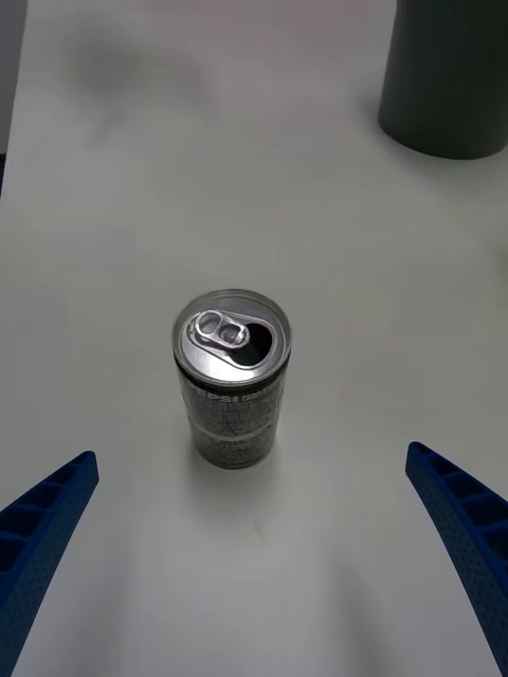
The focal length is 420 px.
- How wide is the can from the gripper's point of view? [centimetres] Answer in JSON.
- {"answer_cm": 4.4}
